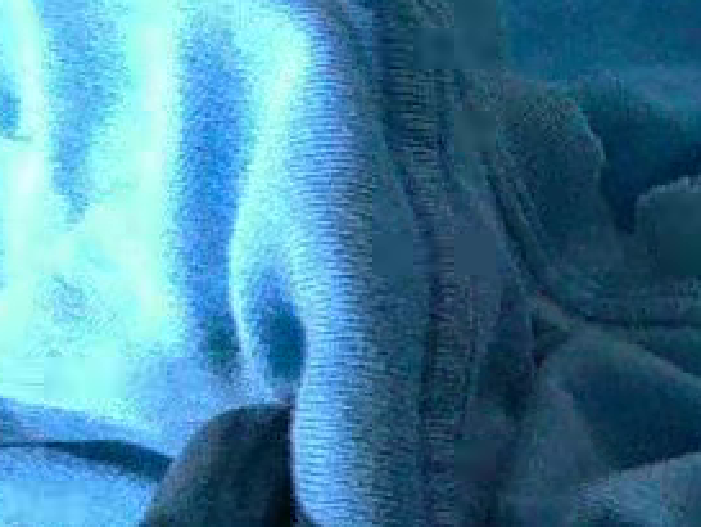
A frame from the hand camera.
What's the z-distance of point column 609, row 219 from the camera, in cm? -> Estimated at 11.5 cm.
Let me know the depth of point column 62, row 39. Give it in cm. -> I'd say 10.6 cm.
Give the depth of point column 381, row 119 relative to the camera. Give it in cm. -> It's roughly 8.9 cm from the lens.
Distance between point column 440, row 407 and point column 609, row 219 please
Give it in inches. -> Around 1.7 in, point to point.
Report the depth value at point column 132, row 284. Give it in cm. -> 10.2 cm, roughly.
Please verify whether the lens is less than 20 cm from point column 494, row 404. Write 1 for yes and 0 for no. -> 1
